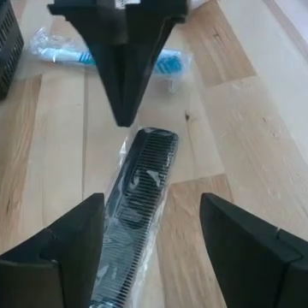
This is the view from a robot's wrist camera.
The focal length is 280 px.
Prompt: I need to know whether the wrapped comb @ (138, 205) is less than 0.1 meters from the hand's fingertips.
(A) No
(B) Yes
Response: B

